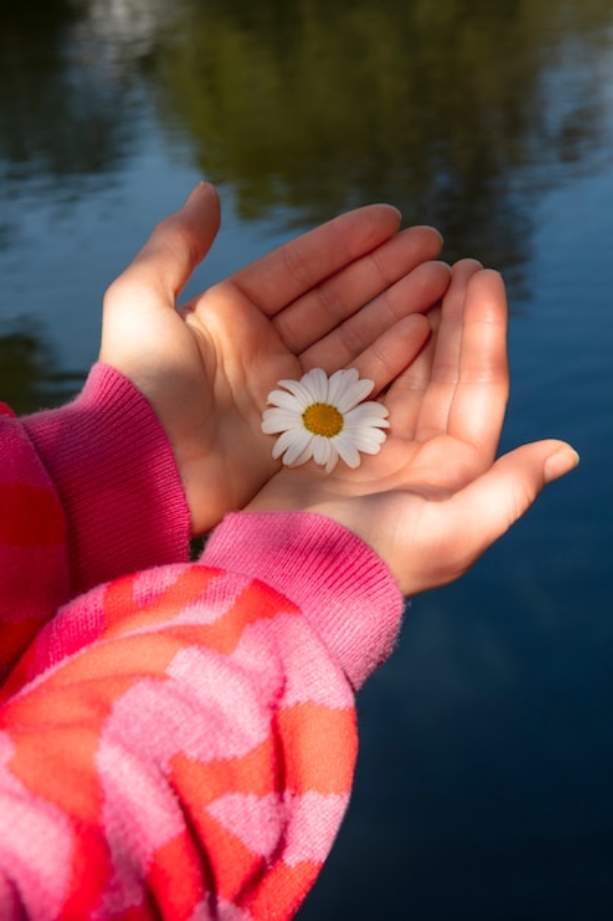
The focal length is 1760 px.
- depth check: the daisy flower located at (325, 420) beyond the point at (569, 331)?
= no
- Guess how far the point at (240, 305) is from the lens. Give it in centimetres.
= 74.1
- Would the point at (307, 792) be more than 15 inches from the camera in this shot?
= yes
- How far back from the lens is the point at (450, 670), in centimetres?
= 76.6
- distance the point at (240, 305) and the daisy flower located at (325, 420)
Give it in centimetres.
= 6.3
